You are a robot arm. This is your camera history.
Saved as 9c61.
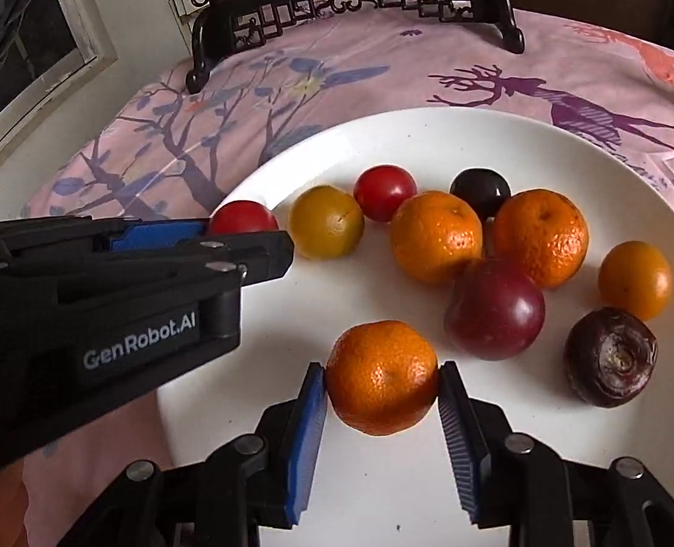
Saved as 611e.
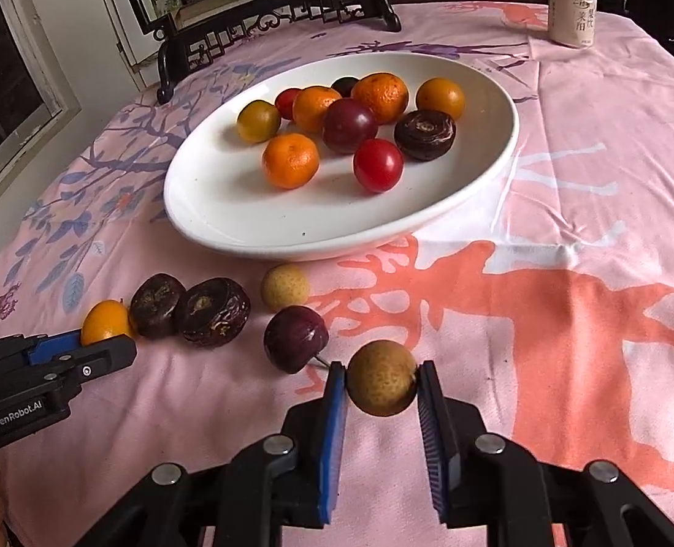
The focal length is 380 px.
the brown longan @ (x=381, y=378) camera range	111 mm.
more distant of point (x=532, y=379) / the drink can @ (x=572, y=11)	The drink can @ (x=572, y=11).
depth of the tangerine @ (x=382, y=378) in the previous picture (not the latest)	114 mm.
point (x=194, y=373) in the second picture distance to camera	189 mm.
